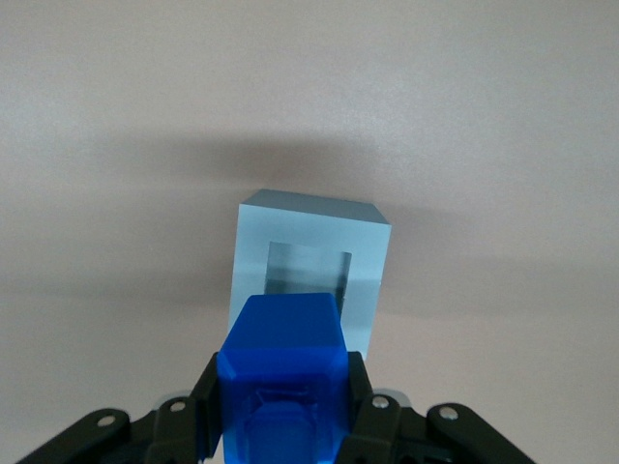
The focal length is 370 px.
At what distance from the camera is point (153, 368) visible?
0.336 meters

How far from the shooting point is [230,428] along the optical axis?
0.128 metres

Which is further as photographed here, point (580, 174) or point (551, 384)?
point (551, 384)

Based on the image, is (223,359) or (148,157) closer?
(223,359)

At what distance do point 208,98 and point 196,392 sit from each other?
23.0 cm

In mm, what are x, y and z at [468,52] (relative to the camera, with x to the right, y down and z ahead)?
(114, -133, 273)

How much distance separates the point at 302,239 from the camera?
228 millimetres

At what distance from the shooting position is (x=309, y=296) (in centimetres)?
19.3

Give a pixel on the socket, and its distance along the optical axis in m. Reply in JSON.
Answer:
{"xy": [308, 267], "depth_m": 0.241}

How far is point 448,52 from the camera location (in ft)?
0.898

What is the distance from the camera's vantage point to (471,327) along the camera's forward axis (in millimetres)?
321

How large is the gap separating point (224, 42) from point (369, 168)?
0.473 ft

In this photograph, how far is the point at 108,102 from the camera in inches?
11.23

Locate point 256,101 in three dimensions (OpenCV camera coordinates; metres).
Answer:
(-0.043, -0.100, 0.283)

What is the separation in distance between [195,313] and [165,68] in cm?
20.0

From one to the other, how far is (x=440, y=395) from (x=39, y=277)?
36.9 cm

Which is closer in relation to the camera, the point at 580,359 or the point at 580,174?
the point at 580,174

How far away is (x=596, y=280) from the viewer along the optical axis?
0.310 meters
